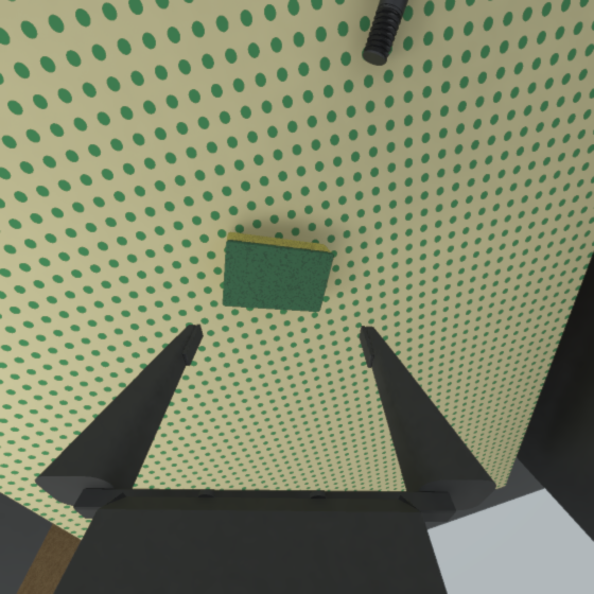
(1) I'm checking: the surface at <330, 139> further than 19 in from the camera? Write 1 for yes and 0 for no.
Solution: 0
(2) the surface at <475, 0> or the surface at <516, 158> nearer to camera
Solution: surface at <475, 0>
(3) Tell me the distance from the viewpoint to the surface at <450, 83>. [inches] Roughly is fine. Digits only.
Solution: 9
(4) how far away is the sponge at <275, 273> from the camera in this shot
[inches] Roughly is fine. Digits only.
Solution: 10
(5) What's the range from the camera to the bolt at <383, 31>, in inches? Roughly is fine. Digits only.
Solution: 7
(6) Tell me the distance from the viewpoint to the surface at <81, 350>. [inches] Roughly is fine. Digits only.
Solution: 11
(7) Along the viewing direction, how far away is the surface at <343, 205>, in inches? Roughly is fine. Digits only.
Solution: 10
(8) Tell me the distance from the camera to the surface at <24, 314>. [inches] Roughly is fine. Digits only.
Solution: 10
